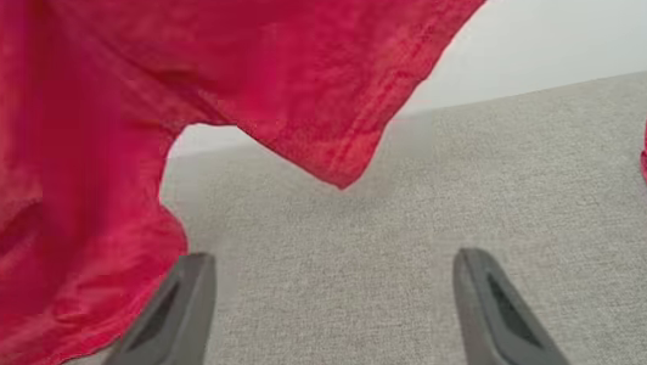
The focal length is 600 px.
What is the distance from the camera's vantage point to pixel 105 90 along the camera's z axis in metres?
0.246

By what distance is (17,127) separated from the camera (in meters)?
0.230

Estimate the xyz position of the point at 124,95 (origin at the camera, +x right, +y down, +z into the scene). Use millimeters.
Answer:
(-80, -34, 248)

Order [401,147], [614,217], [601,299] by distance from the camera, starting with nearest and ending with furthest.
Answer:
1. [601,299]
2. [614,217]
3. [401,147]

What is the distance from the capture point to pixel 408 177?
35.3 cm

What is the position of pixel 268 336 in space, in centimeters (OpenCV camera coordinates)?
(-2.4, 6.7, 25.3)

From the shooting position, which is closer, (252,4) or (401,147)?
(252,4)

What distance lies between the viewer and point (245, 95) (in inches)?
10.03

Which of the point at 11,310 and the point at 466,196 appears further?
the point at 466,196

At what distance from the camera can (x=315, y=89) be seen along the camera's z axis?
0.261m

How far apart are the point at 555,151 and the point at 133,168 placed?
9.14 inches

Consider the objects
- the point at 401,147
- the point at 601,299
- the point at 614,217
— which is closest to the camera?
the point at 601,299

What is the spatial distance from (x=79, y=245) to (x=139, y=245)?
0.080 ft

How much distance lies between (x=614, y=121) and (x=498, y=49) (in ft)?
0.863

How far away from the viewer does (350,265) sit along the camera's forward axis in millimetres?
283

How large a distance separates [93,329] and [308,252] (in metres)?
0.107

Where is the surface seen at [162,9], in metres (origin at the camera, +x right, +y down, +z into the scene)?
(-0.059, -0.063, 0.230)

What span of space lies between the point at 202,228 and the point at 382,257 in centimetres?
11.8

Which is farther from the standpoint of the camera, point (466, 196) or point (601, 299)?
point (466, 196)

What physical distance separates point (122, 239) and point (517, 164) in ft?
0.709

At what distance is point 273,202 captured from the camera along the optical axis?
1.183 feet

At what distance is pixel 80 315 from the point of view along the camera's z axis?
260 mm

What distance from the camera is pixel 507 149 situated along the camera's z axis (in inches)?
14.17
